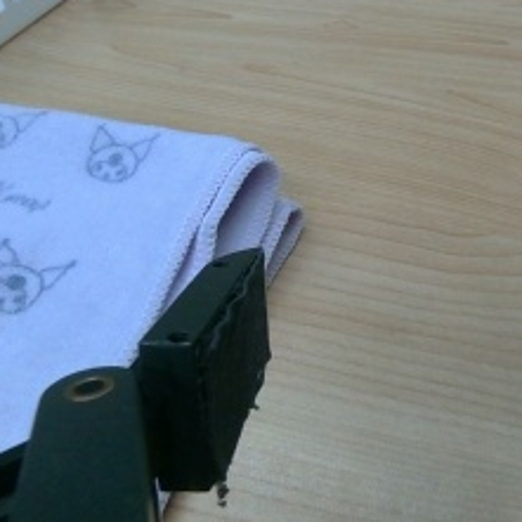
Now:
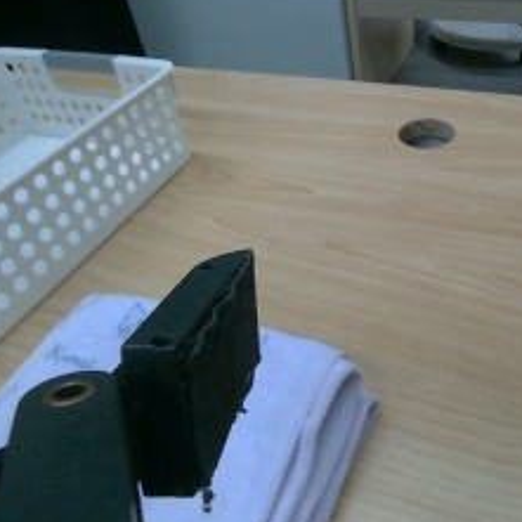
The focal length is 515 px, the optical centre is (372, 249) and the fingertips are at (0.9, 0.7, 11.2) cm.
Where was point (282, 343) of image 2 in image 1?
[175, 140]
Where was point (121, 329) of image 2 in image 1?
out of view
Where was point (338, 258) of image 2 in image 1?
[260, 79]
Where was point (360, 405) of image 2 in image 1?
[276, 211]
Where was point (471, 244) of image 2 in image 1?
[417, 62]
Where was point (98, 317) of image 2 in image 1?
out of view
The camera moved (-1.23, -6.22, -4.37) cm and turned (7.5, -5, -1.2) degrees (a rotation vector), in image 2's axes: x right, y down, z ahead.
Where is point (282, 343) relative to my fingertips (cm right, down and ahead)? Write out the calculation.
In image 1: (175, 140)
Lens distortion: small
Without the rotation = (175, 140) rotated by (-7.5, 5, 1.2) degrees = (230, 208)
Parallax in y = 208 - 343 = -135 px
Pixels from centre = 208 - 249 = -41 px
Depth = (focal length * move down - pixels from centre * move ahead) / parallax = (515 * (-6.22) - (-41) * (-4.37)) / (-135) = (-3203.3 - 179.17) / (-135) = -3382.47 / (-135) = 25.1 cm
Right of the camera = (x - centre x) * depth / focal length = (282 - 372) * 25.1 / 515 = -4.4 cm
Down from the camera = (y - centre y) * depth / focal length = (343 - 249) * 25.1 / 515 = 4.6 cm
Offset = (right, down, depth) - fingertips = (-4.4, 4.6, 25.1) - (0.9, 0.7, 11.2) = (-5.3, 3.9, 13.9) cm
Would closing now pinch that exact spot? no
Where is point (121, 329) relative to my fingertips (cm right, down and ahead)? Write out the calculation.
In image 1: out of view, so can't triangulate
Depth: about 26.0 cm
Right of the camera = (x - centre x) * depth / focal length = (121 - 372) * 26.0 / 515 = -12.7 cm
Down from the camera = (y - centre y) * depth / focal length = (329 - 249) * 26.0 / 515 = 4.0 cm
Offset = (right, down, depth) - fingertips = (-12.7, 4.0, 26.0) - (0.9, 0.7, 11.2) = (-13.6, 3.3, 14.8) cm
Would closing now pinch that exact spot? no
